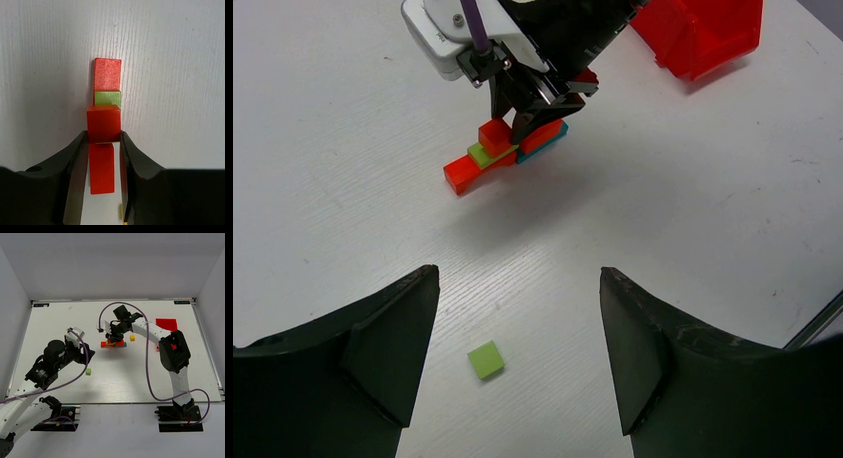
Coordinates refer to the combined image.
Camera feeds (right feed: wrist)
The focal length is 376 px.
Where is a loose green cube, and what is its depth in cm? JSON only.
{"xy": [486, 359], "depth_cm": 33.6}
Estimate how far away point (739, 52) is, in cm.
47.7
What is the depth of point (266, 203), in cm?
37.5
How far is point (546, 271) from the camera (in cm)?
38.5
